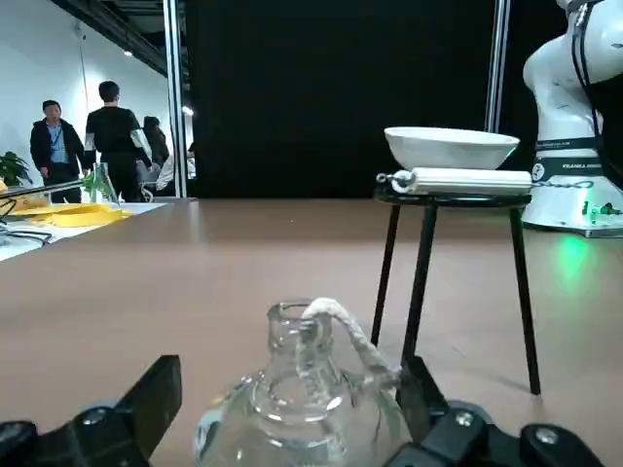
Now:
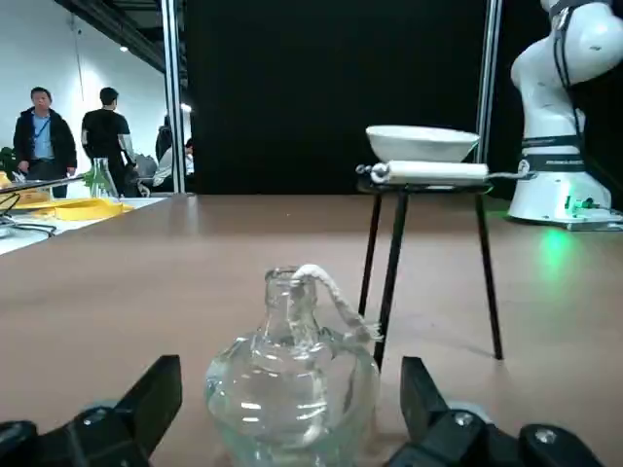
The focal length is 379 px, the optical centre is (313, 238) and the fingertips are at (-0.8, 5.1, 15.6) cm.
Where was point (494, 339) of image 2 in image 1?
[531, 370]
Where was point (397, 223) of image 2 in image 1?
[424, 242]
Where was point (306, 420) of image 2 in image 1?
out of view
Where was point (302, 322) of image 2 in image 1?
[315, 371]
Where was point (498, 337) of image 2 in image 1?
[536, 369]
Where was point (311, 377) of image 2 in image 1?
[325, 445]
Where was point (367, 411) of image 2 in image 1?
out of view
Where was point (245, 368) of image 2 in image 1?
[244, 426]
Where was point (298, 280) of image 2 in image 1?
[310, 321]
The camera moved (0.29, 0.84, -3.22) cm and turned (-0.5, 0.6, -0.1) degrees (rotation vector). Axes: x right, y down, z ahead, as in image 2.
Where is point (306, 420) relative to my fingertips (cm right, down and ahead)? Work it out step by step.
Same point in image 1: out of view, so can't triangulate
Depth by eye ≈ 15.2 cm
Right of the camera = (x − centre x) × depth ÷ focal length = (306 − 313) × 15.2 ÷ 379 = -0.3 cm
Down from the camera = (y − centre y) × depth ÷ focal length = (420 − 238) × 15.2 ÷ 379 = 7.3 cm
From the fingertips = (right, down, depth) − fingertips = (-0.3, 7.3, 15.2) − (-0.8, 5.1, 15.6) = (0.5, 2.2, -0.4) cm
Between the fingers? no
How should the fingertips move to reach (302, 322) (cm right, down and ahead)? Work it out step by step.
Same point in image 1: (315, 371)
Lens distortion: small
Corrected for the turn = (315, 371) rotated by (0.5, -0.6, 0.1) degrees = (311, 367)
Parallax in y = 367 − 322 = 45 px
Pixels from centre = 367 − 238 = 129 px
Depth = (focal length × move down − pixels from centre × move ahead) ÷ parallax = (379 × 0.84 − 129 × (-3.22)) ÷ 45 = (318.36 − (-415.38)) ÷ 45 = 733.74 ÷ 45 = 16.3 cm
Right of the camera = (x − centre x) × depth ÷ focal length = (302 − 313) × 16.3 ÷ 379 = -0.5 cm
Down from the camera = (y − centre y) × depth ÷ focal length = (322 − 238) × 16.3 ÷ 379 = 3.6 cm
From the fingertips = (right, down, depth) − fingertips = (-0.5, 3.6, 16.3) − (-0.8, 5.1, 15.6) = (0.3, -1.5, 0.7) cm
Between the fingers? maybe
